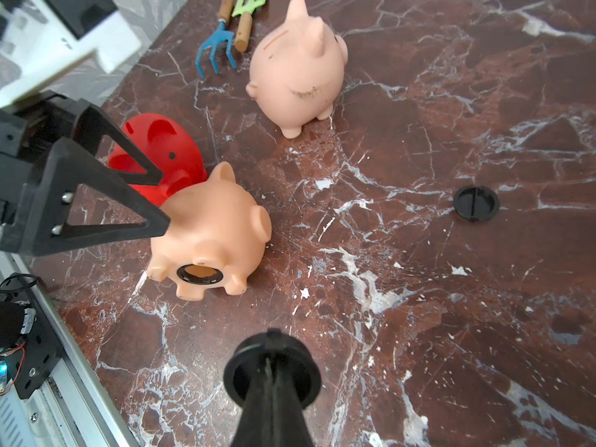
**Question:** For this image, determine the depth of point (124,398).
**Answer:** 0.267 meters

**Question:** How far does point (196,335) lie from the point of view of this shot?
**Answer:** 0.277 meters

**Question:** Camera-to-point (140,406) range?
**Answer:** 0.259 meters

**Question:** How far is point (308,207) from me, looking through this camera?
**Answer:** 0.306 meters

